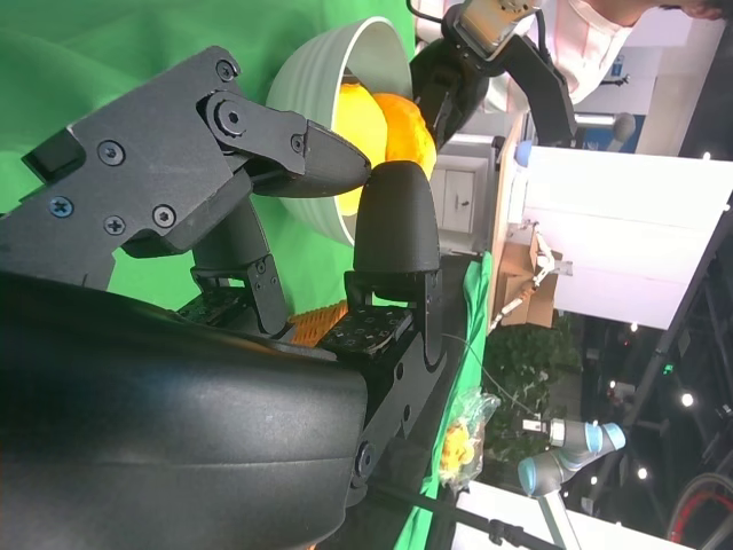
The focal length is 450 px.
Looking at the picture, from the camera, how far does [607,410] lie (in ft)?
15.252

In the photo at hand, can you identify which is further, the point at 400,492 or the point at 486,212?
the point at 486,212

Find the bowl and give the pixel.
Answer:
(333,80)

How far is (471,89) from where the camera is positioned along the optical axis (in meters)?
0.464

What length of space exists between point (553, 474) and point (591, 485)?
156.93 inches

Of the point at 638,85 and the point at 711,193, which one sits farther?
the point at 638,85

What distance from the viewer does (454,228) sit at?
2145 mm

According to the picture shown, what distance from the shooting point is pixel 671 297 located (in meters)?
2.248

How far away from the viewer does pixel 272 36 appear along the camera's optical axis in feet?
1.270

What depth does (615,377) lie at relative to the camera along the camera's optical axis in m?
4.569

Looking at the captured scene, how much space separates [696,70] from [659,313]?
2.503 m

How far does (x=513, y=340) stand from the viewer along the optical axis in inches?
145.53

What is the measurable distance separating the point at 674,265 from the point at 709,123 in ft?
7.864

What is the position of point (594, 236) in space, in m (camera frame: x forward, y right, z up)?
(2.178, 1.091, 0.184)

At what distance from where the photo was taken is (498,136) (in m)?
1.984

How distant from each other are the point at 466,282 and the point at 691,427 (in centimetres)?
403.3

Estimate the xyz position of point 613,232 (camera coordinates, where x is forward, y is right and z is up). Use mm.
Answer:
(2142, 1163, 204)

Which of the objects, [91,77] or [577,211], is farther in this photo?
[577,211]
